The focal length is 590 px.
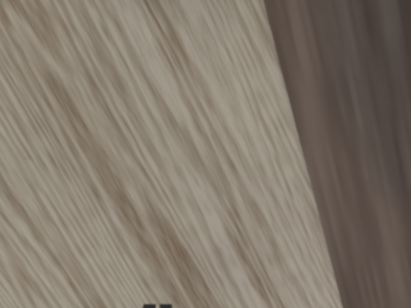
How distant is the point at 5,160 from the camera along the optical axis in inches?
8.23

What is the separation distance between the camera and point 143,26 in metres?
0.196

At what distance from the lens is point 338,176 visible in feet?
0.717

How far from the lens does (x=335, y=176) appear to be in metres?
0.219

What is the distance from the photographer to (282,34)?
199 millimetres

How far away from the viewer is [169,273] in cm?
23.0

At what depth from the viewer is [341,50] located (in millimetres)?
202

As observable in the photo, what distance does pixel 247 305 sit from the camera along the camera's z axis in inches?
9.35

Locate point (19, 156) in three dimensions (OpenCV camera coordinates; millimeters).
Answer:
(-67, 1, 209)

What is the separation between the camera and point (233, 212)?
22.2 cm

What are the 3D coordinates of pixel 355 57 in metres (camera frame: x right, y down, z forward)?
(0.050, -0.032, 0.203)
